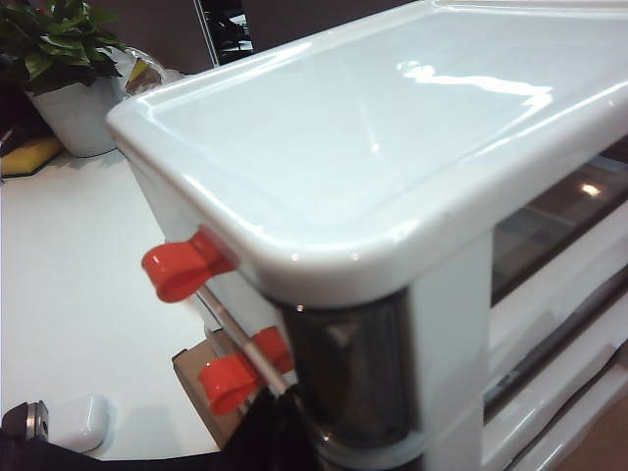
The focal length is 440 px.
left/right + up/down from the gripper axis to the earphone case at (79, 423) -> left by 17.1 cm, down by 20.9 cm
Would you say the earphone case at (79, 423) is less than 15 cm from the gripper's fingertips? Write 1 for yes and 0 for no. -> 0
